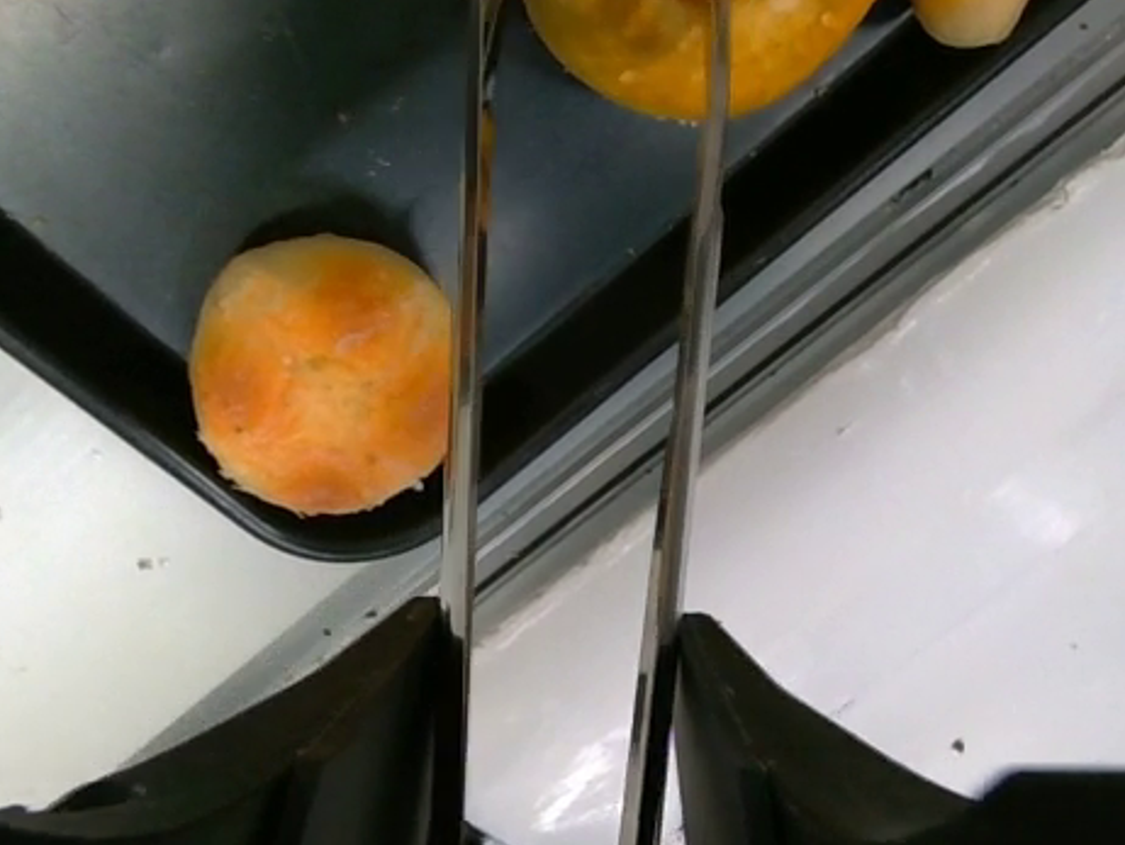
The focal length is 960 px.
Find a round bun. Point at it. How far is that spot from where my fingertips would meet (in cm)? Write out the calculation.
Where the fingertips would meet: at (555, 625), depth ≈ 14.9 cm
Round bun: at (320, 371), depth ≈ 21.0 cm
Forward = object depth − fingertip depth = 21.0 − 14.9 = 6.1 cm
Right of the fingertips ≈ -5.4 cm
Down from the fingertips ≈ -4.9 cm
Total distance = √(forward² + right² + down²) = √(6.1² + (-5.4)² + (-4.9)²) = 9.5 cm
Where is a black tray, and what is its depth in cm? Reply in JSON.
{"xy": [108, 144], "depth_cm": 20.6}
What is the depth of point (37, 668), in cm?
26.9
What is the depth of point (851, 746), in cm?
8.8
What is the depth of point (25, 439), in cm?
23.4
